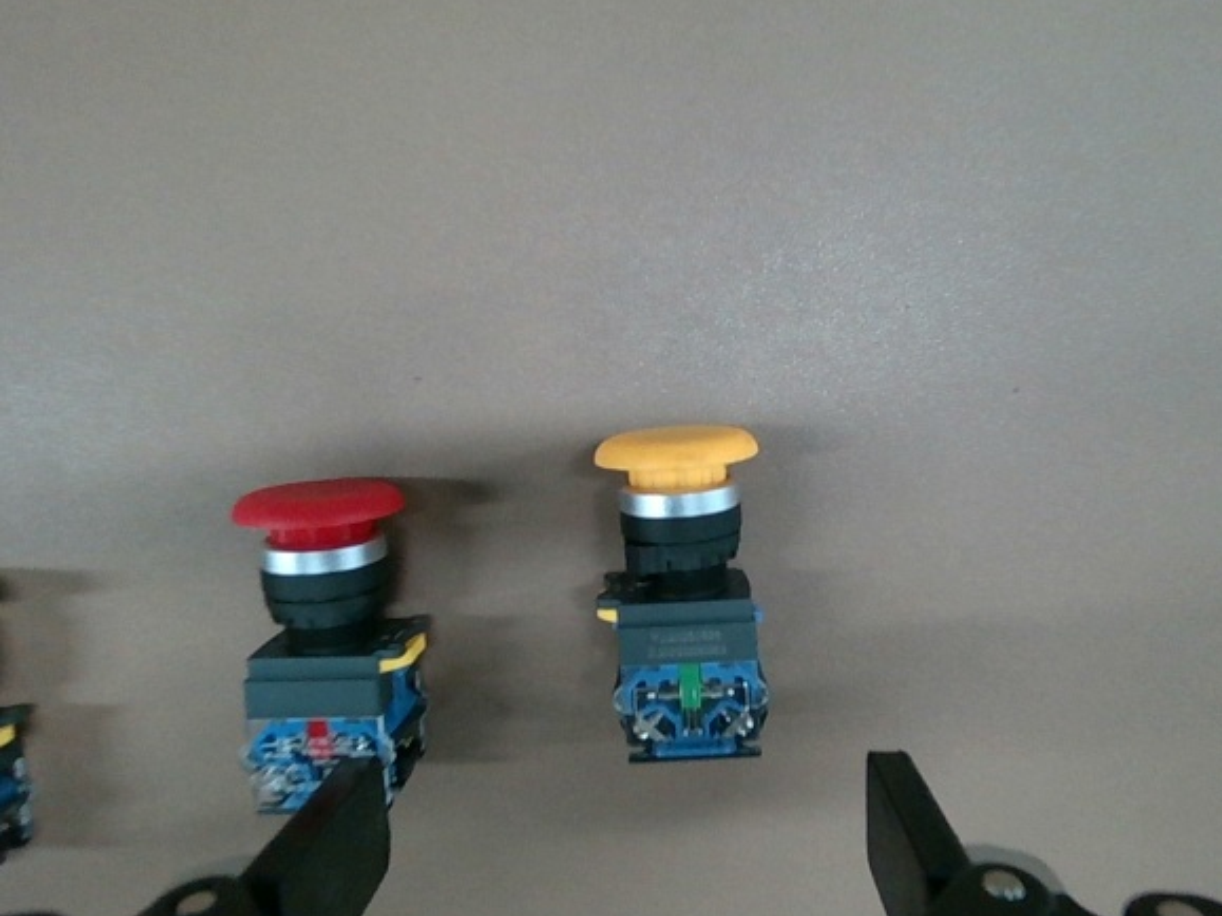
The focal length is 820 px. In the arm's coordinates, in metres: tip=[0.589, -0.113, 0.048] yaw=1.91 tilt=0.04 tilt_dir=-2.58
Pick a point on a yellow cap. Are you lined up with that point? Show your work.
Yellow cap: pixel (667, 459)
Going straight down, the gripper lands at: (635, 709)
Error right in the image ~ 0.009 m
Error up in the image ~ 0.061 m
Image right, in the arm's axes = (cos(yaw), sin(yaw)) = (cos(1.91), sin(1.91)) = (-0.333, 0.943)
Image up, in the arm's axes = (-sin(yaw), cos(yaw)) = (-0.943, -0.333)
Move = error right * image right + error up * image up = 0.009 * (-0.333, 0.943) + 0.061 * (-0.943, -0.333) = (-0.061, -0.012) m
New position = tip + move = (0.589, -0.113) + (-0.061, -0.012) = (0.528, -0.125) m
Length of the move = sqrt((-0.061)**2 + (-0.012)**2) = 0.062 m
Lined up (within 0.02 m)? 0.062 >= 0.02, so no
